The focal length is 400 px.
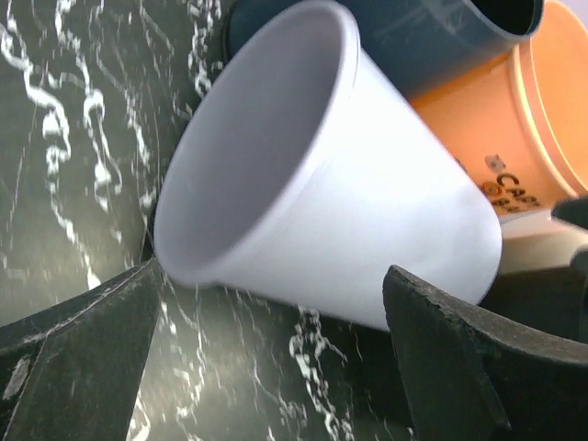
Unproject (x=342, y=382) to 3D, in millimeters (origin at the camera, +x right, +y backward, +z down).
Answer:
(60, -498, 203)

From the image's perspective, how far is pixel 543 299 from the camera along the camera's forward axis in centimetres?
36.2

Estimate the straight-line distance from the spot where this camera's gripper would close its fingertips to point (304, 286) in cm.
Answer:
15.1

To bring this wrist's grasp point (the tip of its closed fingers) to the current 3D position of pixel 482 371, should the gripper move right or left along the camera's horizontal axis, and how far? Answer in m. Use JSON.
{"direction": "right", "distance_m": 0.046}

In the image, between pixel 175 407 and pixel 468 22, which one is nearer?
pixel 468 22

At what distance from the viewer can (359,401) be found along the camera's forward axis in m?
0.508

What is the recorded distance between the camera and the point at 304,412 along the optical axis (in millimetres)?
457

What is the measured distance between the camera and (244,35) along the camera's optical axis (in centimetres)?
44.7

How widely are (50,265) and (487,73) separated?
46.6 cm

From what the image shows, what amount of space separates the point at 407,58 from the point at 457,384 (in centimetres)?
33.0

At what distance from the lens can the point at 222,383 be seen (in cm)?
40.6

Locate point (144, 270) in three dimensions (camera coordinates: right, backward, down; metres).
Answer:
(-0.051, -0.133, 0.017)

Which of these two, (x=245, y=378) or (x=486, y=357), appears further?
(x=245, y=378)

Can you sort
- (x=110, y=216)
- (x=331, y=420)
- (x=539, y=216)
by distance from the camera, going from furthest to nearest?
1. (x=539, y=216)
2. (x=331, y=420)
3. (x=110, y=216)

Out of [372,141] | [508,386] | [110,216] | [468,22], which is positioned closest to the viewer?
[508,386]

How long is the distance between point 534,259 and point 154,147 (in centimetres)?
55.1

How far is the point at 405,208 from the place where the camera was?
28.8 centimetres

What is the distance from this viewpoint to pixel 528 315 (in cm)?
36.4

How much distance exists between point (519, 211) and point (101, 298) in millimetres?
512

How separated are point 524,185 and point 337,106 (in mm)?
309

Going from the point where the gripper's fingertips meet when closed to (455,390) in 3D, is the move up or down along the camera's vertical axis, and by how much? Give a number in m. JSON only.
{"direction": "down", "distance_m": 0.018}

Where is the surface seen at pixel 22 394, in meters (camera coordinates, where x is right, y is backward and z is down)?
(-0.048, -0.067, 0.031)

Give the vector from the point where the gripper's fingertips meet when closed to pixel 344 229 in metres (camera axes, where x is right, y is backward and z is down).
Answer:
(0.042, -0.116, -0.014)

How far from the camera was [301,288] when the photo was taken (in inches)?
11.79

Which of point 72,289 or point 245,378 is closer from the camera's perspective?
point 72,289

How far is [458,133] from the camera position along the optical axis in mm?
458

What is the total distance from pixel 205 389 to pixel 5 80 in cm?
34.4
